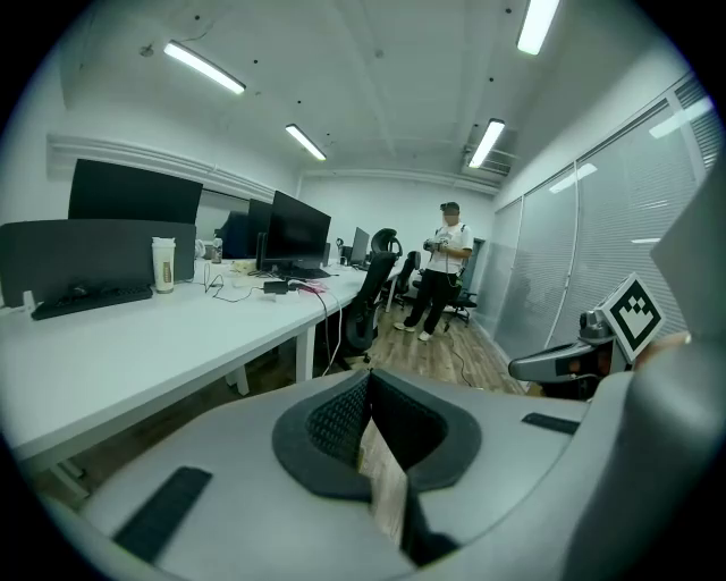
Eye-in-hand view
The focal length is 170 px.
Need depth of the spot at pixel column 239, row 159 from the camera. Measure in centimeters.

Estimated at 233.1 cm.

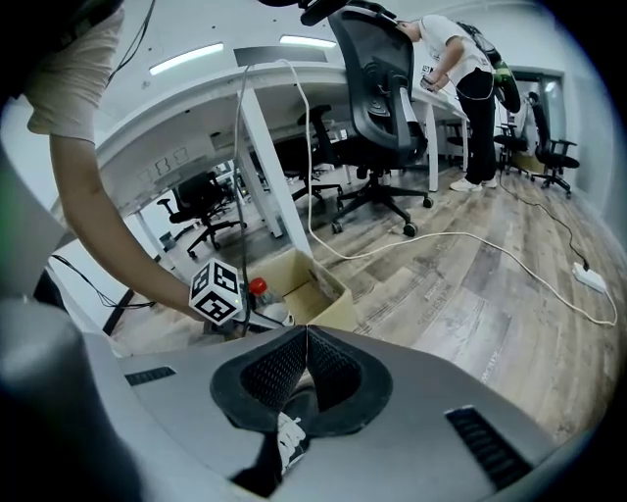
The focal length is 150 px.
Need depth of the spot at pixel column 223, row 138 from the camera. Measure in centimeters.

Estimated at 65.3 cm.

